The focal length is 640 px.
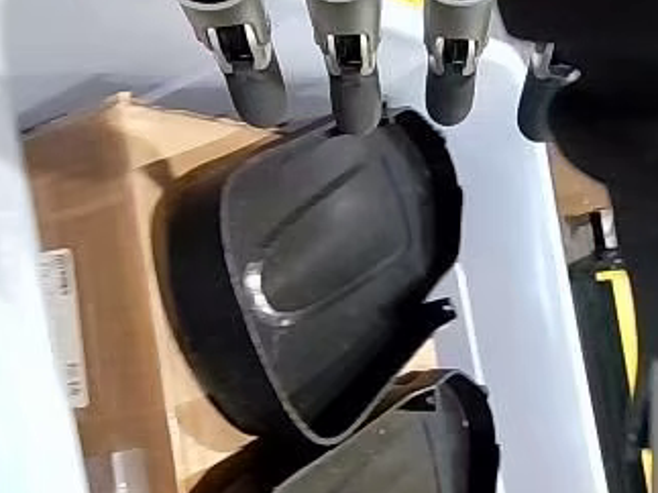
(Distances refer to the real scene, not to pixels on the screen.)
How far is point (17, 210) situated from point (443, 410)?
373 mm

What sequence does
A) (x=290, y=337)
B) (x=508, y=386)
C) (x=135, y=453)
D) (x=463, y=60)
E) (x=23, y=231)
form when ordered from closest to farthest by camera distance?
(x=463, y=60) < (x=23, y=231) < (x=135, y=453) < (x=290, y=337) < (x=508, y=386)

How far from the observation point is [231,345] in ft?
0.975

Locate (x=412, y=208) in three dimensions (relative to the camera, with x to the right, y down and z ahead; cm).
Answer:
(6.4, -2.9, 48.4)

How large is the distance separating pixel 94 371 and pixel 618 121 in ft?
1.039

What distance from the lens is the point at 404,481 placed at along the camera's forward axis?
16.89 inches

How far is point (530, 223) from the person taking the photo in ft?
1.690

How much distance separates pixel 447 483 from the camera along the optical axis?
1.521 ft

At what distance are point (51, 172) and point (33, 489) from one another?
0.207 m

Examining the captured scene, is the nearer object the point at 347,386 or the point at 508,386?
the point at 347,386

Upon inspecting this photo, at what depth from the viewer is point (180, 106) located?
0.369 meters

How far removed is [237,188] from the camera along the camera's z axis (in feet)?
1.082

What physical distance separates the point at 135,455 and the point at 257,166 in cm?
15.9

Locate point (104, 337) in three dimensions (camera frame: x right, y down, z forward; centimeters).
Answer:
(-11.0, 4.5, 32.8)

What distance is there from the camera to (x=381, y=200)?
0.456 metres

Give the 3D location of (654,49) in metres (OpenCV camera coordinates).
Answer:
(0.028, -0.017, 0.052)

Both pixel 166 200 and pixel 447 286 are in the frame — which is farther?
pixel 447 286

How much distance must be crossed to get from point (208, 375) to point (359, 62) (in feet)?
0.630

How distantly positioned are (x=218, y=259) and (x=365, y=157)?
0.185 meters

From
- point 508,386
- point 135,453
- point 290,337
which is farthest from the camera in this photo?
point 508,386

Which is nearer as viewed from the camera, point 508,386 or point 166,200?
point 166,200

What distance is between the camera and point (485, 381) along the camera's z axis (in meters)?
0.541

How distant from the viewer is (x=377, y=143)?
46.2 centimetres
